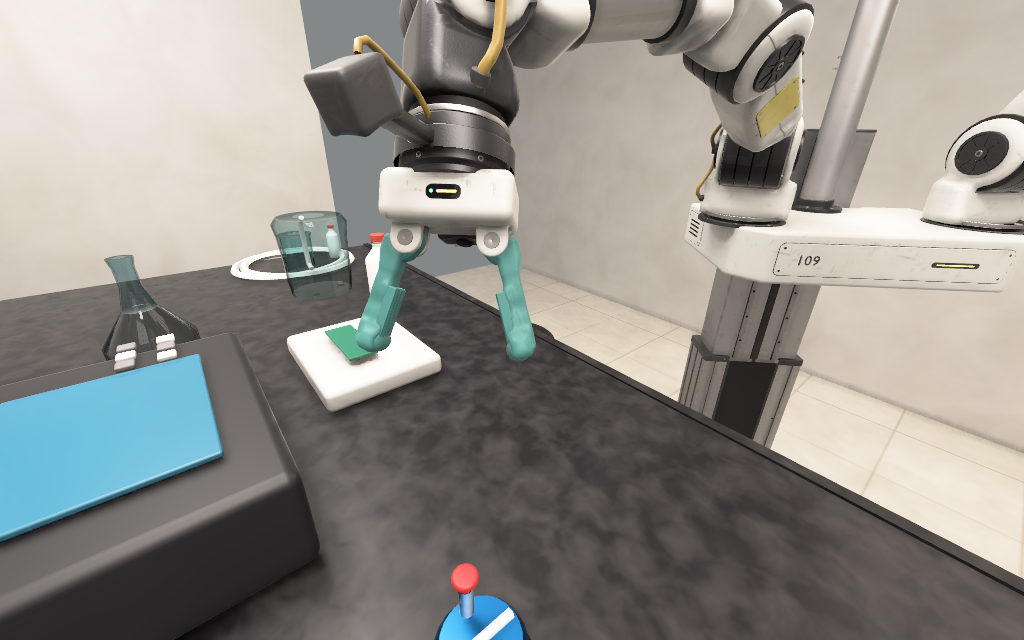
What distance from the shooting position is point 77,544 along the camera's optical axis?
0.354m

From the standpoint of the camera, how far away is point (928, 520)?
5.229 feet

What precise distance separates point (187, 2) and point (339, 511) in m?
2.820

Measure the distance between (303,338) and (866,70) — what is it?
1163 mm

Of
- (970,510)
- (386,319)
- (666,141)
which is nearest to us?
(386,319)

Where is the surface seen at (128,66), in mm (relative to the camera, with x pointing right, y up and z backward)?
(-1922, 1270, -2009)

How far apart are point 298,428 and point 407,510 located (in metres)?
0.284

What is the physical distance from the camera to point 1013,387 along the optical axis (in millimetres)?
1913

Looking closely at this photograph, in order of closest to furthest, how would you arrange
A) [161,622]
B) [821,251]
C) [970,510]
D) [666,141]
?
1. [161,622]
2. [821,251]
3. [970,510]
4. [666,141]

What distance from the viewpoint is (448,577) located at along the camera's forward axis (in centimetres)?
47.1

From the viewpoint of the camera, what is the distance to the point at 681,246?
118.41 inches

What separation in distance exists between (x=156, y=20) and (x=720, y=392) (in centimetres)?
303.3

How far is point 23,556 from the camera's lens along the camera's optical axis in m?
0.343

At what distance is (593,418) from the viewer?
2.421 feet

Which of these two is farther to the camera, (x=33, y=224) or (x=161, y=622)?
(x=33, y=224)

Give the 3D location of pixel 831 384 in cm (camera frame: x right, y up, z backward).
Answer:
(196.5, -39.7, -246.5)

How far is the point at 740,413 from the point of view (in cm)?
100.5

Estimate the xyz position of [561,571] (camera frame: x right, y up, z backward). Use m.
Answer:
(0.059, -0.300, -0.479)

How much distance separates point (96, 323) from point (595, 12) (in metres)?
1.434

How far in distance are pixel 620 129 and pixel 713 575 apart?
10.742 ft

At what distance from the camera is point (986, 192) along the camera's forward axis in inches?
24.20

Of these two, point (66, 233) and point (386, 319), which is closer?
point (386, 319)
